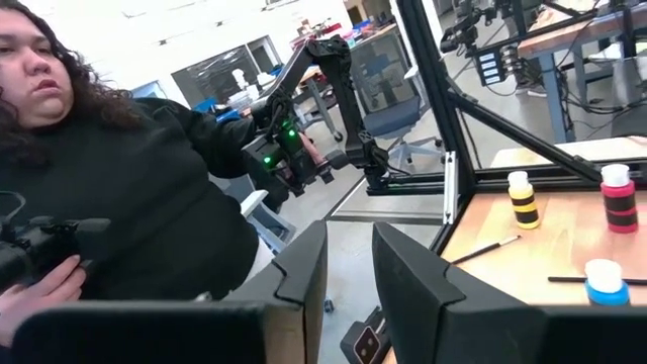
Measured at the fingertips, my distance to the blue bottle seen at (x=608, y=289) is 366 millimeters.
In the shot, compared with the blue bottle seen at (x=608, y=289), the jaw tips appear higher.
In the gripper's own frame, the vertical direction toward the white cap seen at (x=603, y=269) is down.
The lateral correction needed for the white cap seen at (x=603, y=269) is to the right.
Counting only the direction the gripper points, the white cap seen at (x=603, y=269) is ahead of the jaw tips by 183 millimeters.
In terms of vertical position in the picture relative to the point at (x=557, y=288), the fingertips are further up.
